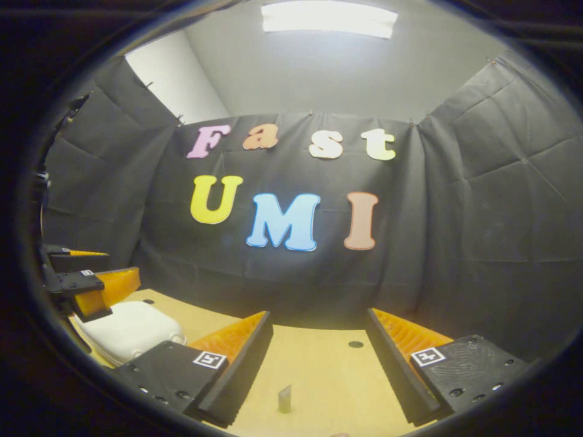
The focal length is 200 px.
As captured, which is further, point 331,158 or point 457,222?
point 331,158

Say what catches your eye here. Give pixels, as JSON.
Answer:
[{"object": "small skin care tube", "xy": [285, 399]}, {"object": "bright ceiling light panel", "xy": [329, 18]}]

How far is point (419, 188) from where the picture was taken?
83.2 cm

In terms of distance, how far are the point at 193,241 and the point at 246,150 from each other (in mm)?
627

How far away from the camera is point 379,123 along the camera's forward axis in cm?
98.5

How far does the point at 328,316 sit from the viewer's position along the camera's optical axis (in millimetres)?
786

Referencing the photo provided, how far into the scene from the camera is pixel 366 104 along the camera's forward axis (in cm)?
124.3

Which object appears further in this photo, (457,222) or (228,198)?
(228,198)

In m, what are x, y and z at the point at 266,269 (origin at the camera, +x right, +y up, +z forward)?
(-0.115, -0.256, 0.879)

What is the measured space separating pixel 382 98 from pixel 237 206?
134.3 centimetres

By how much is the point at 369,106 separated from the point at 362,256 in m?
1.306

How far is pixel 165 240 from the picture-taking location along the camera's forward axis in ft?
3.092

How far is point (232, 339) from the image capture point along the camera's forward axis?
0.092 meters

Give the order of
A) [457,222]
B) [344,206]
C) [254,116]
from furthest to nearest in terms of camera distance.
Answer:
[254,116] → [344,206] → [457,222]

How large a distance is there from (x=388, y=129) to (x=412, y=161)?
0.278 meters

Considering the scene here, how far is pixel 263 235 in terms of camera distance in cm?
92.3

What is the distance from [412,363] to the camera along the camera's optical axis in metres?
0.052

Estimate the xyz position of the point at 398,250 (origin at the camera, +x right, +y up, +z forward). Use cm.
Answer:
(47.9, -15.8, 80.0)
